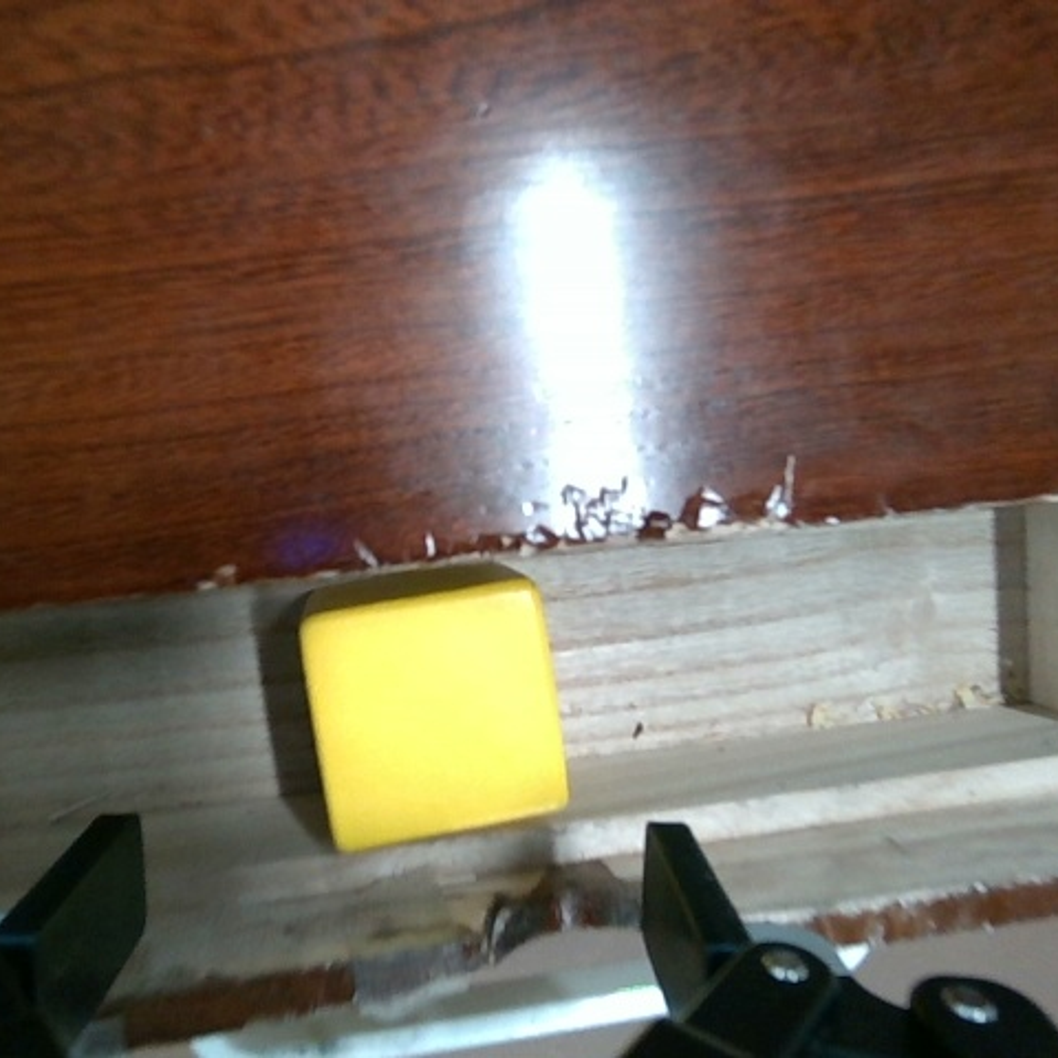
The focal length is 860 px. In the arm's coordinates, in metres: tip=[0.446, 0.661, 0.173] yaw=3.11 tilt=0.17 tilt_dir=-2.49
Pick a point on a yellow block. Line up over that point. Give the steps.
Yellow block: pixel (430, 677)
Where the gripper would land: (398, 828)
Offset right in the image ≈ 0.006 m
Offset up in the image ≈ 0.030 m
Image right, in the arm's axes = (cos(yaw), sin(yaw)) = (cos(3.11), sin(3.11)) = (-1.000, 0.032)
Image up, in the arm's axes = (-sin(yaw), cos(yaw)) = (-0.032, -1.000)
Move = offset right × image right + offset up × image up = 0.006 × (-1.000, 0.032) + 0.030 × (-0.032, -1.000) = (-0.007, -0.030) m
Target = tip + move = (0.446, 0.661) + (-0.007, -0.030) = (0.439, 0.631) m
Length of the move = √((-0.007)² + (-0.030)²) = 0.031 m
Lined up already (within 0.02 m)? 0.031 ≥ 0.02, so no
